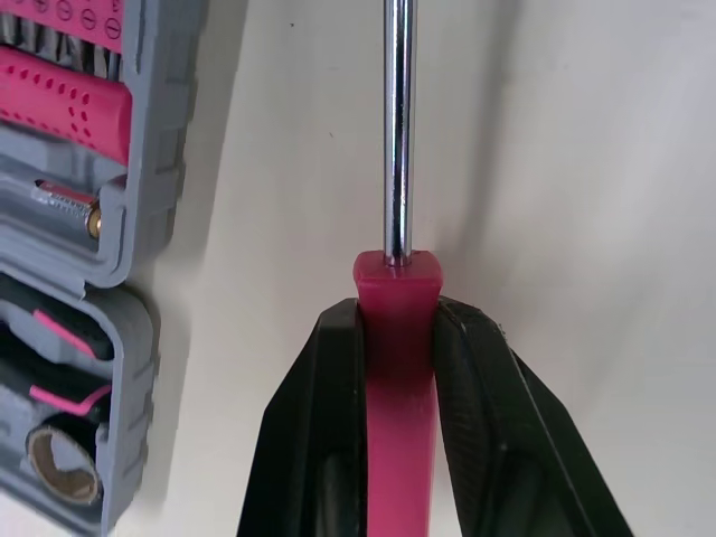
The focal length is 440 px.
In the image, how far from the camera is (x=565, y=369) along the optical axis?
0.120 m

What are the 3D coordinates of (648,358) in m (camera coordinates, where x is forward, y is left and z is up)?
(0.113, -0.075, -0.023)

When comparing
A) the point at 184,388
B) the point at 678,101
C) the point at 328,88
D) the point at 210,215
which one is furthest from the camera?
the point at 184,388

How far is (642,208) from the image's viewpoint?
102mm

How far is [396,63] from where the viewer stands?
0.077 m

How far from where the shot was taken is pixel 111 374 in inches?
6.43

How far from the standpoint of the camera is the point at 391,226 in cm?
9.2

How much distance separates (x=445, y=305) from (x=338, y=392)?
0.111 feet

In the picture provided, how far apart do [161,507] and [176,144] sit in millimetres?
165

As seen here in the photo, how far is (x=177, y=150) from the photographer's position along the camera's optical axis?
0.425 feet

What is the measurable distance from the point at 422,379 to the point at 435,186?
50mm

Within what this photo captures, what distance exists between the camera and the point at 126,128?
0.117 meters

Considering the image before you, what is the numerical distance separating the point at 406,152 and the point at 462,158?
0.098ft

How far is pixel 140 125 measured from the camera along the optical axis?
0.365 ft

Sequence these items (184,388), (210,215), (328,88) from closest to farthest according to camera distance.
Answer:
(328,88), (210,215), (184,388)

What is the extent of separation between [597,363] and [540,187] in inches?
1.97

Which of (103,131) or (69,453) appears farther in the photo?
(69,453)

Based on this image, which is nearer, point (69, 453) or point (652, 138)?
point (652, 138)

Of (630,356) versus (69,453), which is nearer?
(630,356)

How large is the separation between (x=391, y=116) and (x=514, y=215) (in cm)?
4.6

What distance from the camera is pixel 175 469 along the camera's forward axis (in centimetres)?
18.6

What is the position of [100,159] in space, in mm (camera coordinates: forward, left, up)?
(131, 78, 33)

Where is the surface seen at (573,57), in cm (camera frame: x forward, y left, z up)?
(9.6, -4.7, 4.7)
